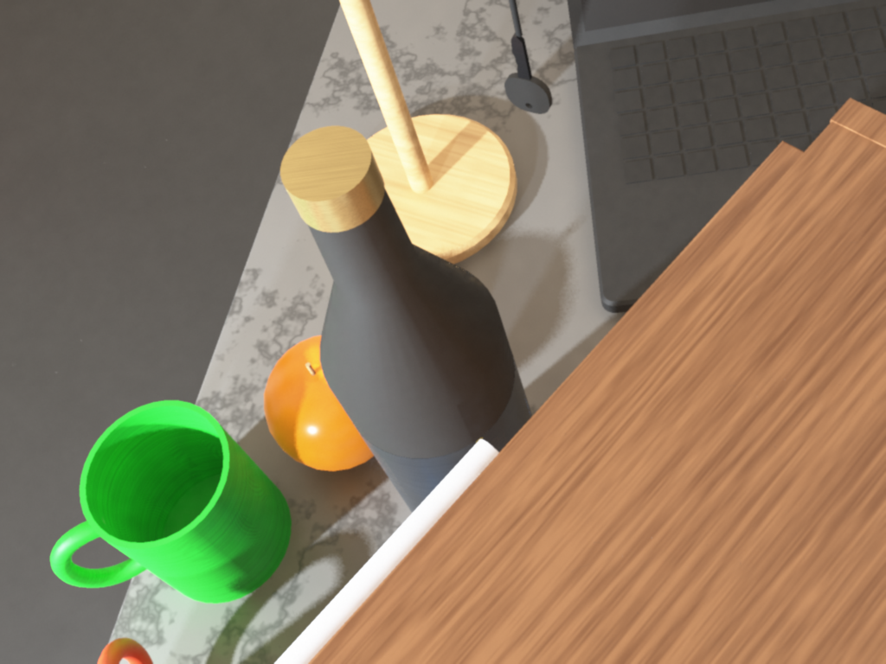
Which one is deeper in the image, the bottle seen at (401, 323) or the key seen at (526, 85)? Tell me briefly. Answer: The key is more distant.
distance camera pixel (228, 469)
Tell me briefly. Answer: It's about 535 millimeters away.
Distance of the mug seen at (167, 493) from the lens? Tell me briefly. Answer: 624 millimeters, roughly.
